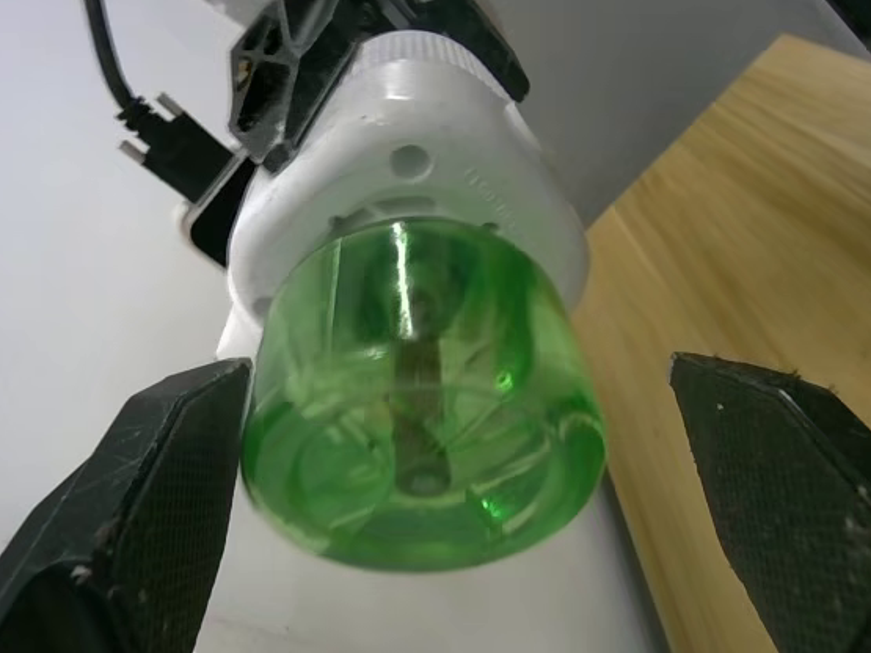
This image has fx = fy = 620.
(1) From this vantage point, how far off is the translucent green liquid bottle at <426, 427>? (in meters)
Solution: 0.084 meters
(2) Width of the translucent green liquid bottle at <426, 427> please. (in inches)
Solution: 1.9 inches
